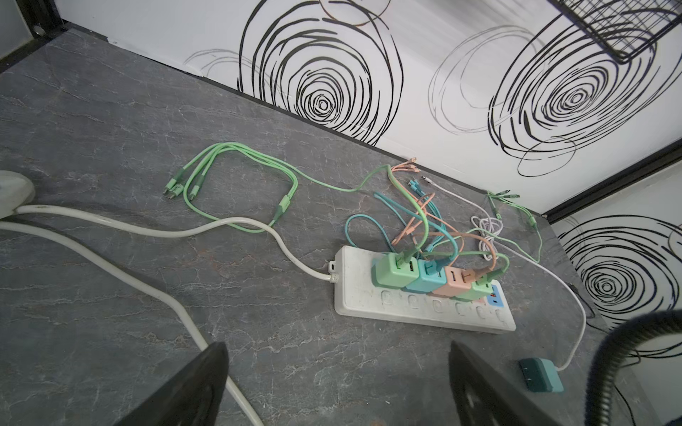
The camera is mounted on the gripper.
If a banner gradually covered the image from the bottom up, which of the long power strip or the loose teal charger would be hidden first?
a. the long power strip
b. the loose teal charger
b.
If you stood behind the lens, would the long power strip be on your right compared to the loose teal charger?
a. no
b. yes
a.
Going by the picture, should the loose teal charger be shifted left or right to make it more off-centre?
a. right
b. left
a.
A graduated filter darkens the photo progressively toward its bottom edge. Which of the loose teal charger or the long power strip gets darkened more?
a. the loose teal charger
b. the long power strip
a.
